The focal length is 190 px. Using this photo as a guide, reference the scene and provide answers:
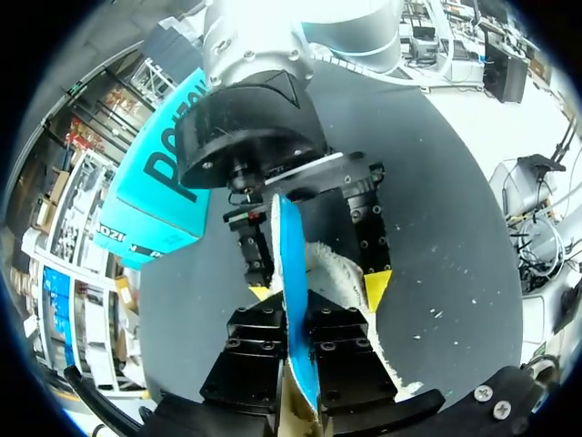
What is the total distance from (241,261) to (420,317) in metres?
0.20

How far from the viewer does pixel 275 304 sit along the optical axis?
0.308 ft

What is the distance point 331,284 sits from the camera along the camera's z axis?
0.417 feet

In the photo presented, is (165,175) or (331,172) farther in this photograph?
(165,175)

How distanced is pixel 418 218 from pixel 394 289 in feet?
0.23

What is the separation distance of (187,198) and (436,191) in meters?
0.32

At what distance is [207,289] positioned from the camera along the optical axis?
0.763 feet

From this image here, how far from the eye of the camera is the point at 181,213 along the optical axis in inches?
9.46

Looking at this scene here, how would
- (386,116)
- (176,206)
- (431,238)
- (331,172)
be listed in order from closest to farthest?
(331,172) < (431,238) < (386,116) < (176,206)

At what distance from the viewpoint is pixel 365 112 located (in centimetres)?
22.4

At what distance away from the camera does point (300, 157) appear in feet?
0.35

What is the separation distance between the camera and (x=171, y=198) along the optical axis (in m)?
0.23

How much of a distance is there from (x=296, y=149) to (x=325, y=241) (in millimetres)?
108

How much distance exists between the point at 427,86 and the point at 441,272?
10.62 inches

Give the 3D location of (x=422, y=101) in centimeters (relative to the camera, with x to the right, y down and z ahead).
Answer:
(18.2, -17.6, 19.1)

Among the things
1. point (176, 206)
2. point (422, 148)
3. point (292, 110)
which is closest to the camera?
point (292, 110)

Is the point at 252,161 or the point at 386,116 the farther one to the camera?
the point at 386,116

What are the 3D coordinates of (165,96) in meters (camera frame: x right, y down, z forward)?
(-2.551, -2.491, 2.462)

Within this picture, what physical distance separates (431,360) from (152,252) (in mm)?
453

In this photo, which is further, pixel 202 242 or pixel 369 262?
pixel 202 242

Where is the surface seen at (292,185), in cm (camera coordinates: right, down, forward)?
(-0.3, -2.5, 12.3)

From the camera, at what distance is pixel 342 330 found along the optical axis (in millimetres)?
75

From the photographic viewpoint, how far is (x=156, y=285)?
0.30m
